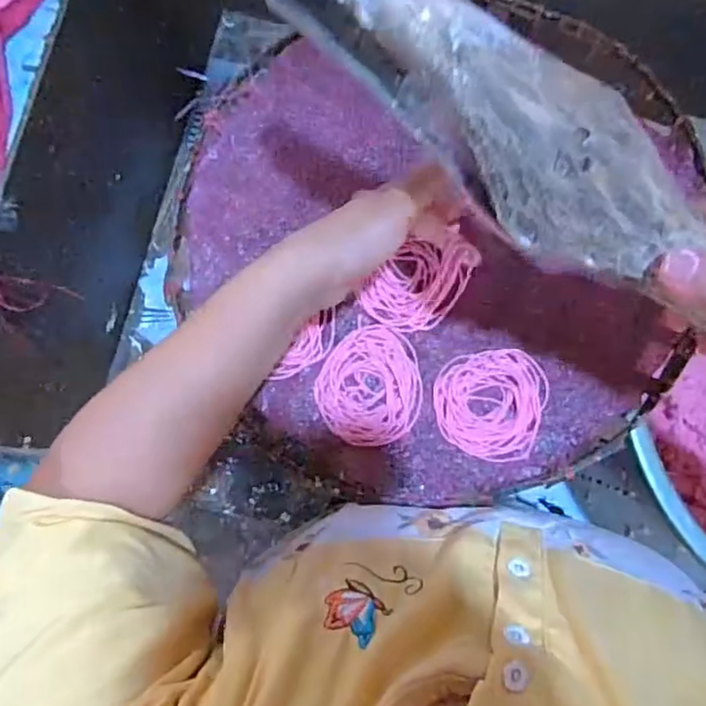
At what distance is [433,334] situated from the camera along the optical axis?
0.438 meters

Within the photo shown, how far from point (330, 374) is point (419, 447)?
80 millimetres

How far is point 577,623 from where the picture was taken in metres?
0.295

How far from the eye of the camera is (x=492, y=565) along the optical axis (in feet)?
1.079

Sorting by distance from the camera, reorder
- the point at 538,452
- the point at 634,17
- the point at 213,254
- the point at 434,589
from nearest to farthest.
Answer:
the point at 434,589, the point at 538,452, the point at 213,254, the point at 634,17

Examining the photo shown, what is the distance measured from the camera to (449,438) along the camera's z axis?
1.376ft

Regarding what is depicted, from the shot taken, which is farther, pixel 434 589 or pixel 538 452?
pixel 538 452

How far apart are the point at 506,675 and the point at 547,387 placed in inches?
8.65

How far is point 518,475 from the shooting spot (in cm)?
41.4

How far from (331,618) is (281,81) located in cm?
38.5

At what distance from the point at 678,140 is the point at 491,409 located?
0.242m

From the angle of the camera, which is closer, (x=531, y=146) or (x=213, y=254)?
(x=531, y=146)

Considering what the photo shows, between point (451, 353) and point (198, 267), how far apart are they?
7.69 inches

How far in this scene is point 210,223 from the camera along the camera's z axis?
18.12 inches

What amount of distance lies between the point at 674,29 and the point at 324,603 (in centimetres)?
72.2

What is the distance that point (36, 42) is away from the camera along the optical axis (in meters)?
0.456

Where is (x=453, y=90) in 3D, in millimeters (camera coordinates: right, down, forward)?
(41, -105, 253)

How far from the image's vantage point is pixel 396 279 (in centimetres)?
44.2

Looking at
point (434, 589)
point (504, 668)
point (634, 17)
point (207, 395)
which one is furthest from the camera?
point (634, 17)

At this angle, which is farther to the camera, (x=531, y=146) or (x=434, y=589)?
(x=434, y=589)

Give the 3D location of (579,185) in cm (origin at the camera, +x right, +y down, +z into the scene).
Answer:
(9.5, -7.0, 25.9)

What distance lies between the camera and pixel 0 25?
1.502 ft

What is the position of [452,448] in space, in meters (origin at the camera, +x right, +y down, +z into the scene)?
(0.069, 0.066, 0.419)
